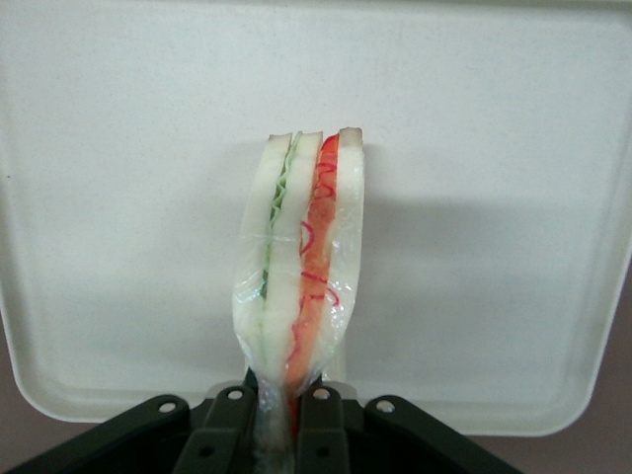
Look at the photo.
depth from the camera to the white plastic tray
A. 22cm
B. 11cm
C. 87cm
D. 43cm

A

